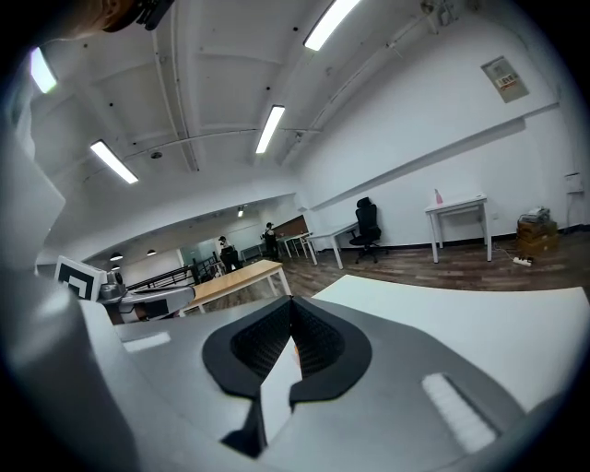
Could you estimate how far the surface at column 408, row 152 is from the camera (feet)? Return JSON.
Answer: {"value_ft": 4.7}
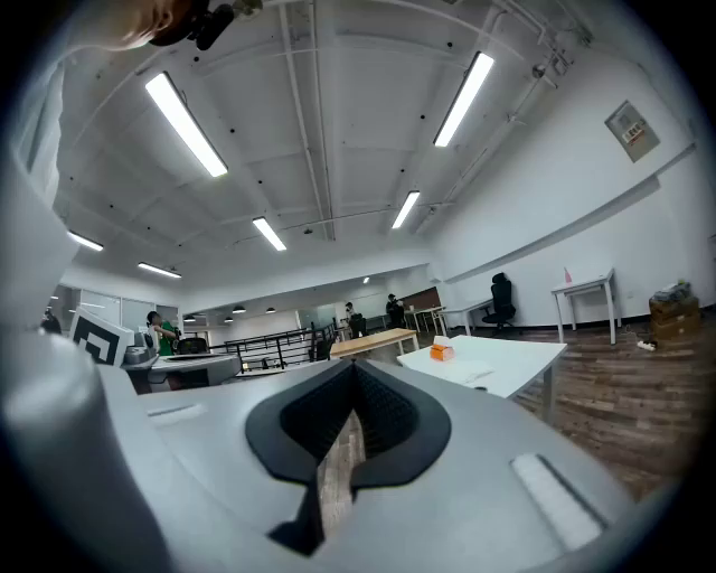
Could you estimate how far the surface at column 330, row 259 is from the camera (feet)? Return JSON.
Answer: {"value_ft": 13.0}
